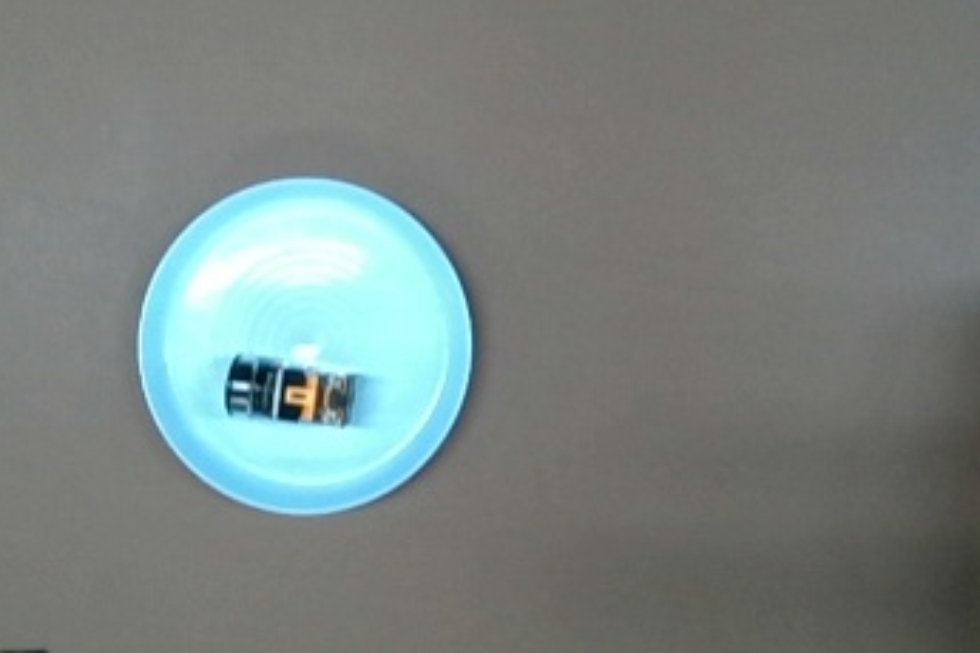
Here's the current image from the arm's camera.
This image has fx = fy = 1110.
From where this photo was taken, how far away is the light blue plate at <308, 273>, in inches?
24.7

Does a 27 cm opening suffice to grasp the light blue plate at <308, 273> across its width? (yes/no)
Yes

